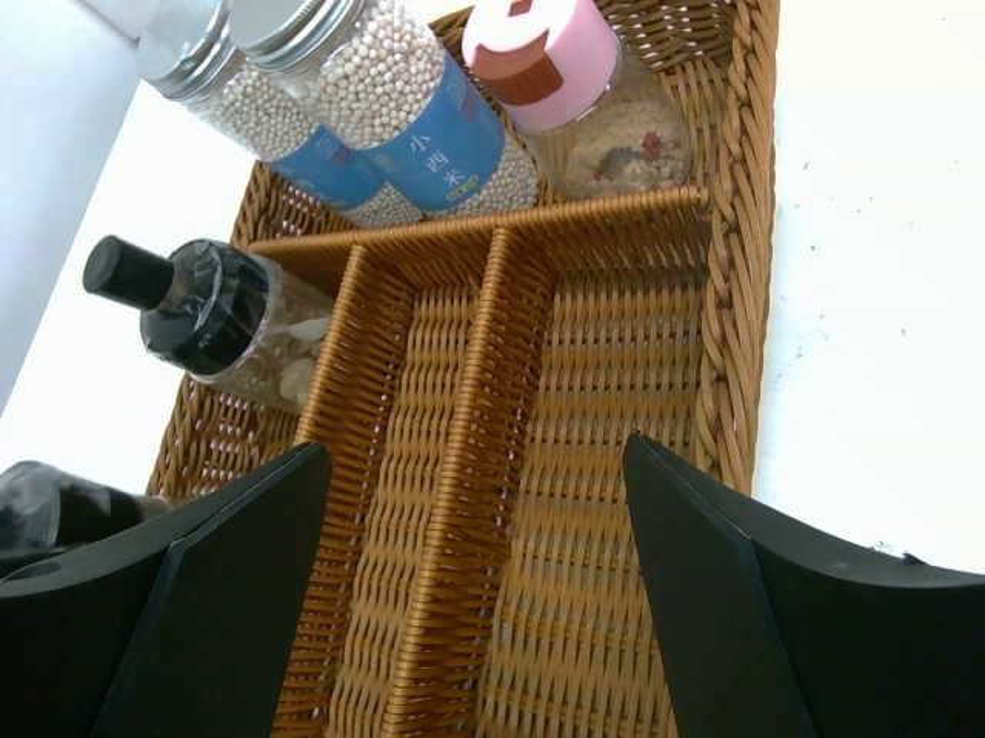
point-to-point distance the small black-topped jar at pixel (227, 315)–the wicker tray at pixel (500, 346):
115 millimetres.
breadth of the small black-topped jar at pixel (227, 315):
56 millimetres.
